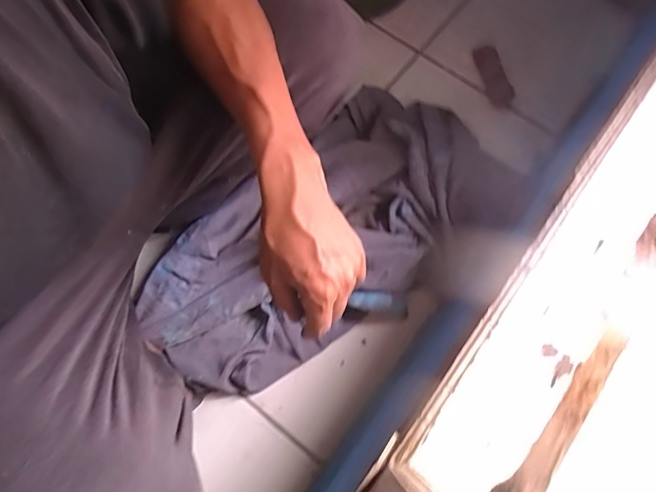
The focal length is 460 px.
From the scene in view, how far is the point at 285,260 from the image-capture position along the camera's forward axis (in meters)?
0.350

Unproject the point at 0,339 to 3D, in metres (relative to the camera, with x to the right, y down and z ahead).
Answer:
(-0.234, 0.067, 0.326)

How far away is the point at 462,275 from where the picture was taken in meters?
0.635

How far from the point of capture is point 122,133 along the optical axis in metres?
0.332

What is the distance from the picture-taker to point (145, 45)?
1.123 ft

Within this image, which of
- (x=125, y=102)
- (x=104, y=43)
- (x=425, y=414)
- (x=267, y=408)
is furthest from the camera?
(x=267, y=408)

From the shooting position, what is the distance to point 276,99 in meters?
0.360

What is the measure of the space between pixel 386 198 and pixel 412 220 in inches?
1.89

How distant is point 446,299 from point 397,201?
0.512 ft

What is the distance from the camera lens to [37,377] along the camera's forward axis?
31.9 cm

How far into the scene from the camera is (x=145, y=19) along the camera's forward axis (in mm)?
324

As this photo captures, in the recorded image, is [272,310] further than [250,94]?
Yes

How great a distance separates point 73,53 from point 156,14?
0.096 meters

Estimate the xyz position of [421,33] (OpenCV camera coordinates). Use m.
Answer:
(0.184, -0.421, 0.900)

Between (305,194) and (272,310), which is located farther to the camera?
(272,310)

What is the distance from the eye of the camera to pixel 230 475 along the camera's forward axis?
1.955 feet

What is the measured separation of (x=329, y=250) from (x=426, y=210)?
32.7 cm

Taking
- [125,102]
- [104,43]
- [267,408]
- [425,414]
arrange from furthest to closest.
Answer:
[267,408]
[425,414]
[125,102]
[104,43]

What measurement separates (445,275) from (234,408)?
34.2 centimetres

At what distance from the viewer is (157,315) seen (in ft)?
2.125

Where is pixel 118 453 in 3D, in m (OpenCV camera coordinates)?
(-0.132, 0.131, 0.288)

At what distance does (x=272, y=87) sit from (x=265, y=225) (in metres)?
0.111

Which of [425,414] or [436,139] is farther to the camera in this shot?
[436,139]
